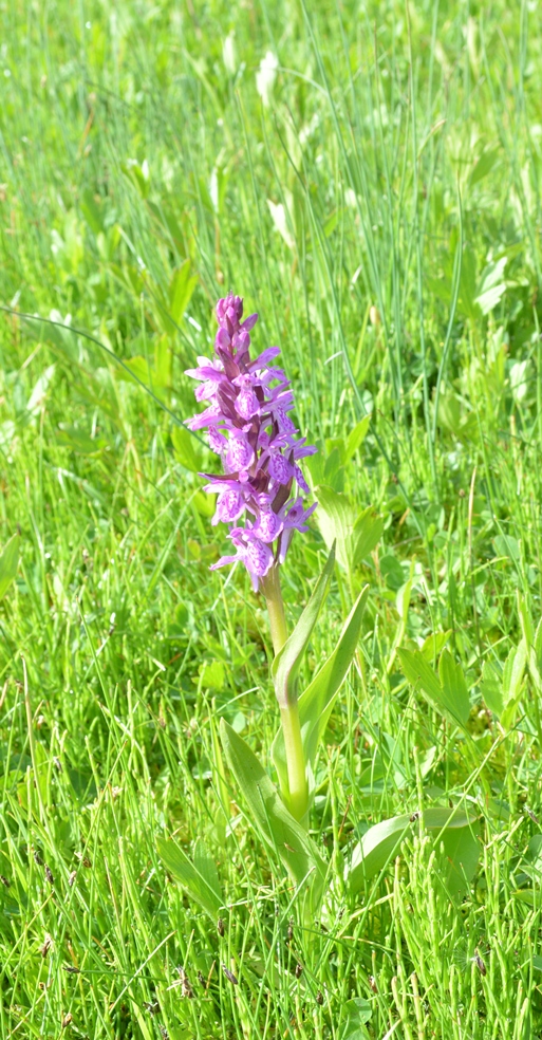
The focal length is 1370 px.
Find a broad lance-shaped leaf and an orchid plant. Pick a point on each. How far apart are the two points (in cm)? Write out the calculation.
Broad lance-shaped leaf: pixel (322, 693), depth ~ 37.5 cm
Orchid plant: pixel (264, 551), depth ~ 36.2 cm
Offset across the image ~ 4.2 cm
Depth offset = 37.5 - 36.2 = 1.3 cm
Distance = sqrt(offset across the image**2 + depth offset**2) = sqrt(4.2**2 + 1.3**2) = 4.4 cm
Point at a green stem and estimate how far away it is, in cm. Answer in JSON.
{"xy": [292, 702], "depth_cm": 36.7}
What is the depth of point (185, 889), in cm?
38.2
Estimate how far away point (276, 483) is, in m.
0.361
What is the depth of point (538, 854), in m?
0.385
